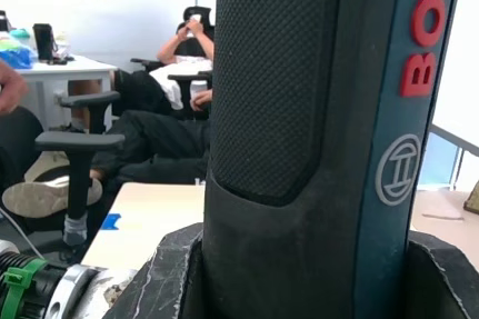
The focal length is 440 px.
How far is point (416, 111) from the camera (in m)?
0.062
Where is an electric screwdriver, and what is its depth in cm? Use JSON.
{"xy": [335, 12], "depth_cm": 5.5}
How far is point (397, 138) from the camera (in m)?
0.062
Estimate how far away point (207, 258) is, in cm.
7.6
